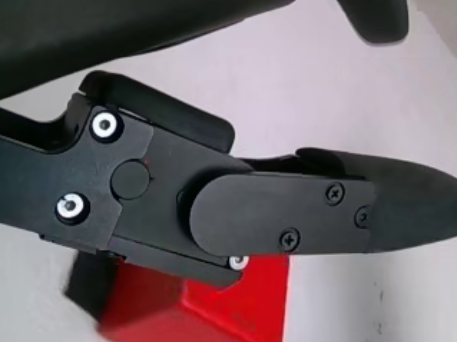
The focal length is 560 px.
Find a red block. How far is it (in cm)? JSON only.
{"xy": [199, 319], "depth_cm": 17.4}
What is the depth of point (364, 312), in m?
0.330
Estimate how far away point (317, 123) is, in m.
0.352
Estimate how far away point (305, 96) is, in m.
0.352
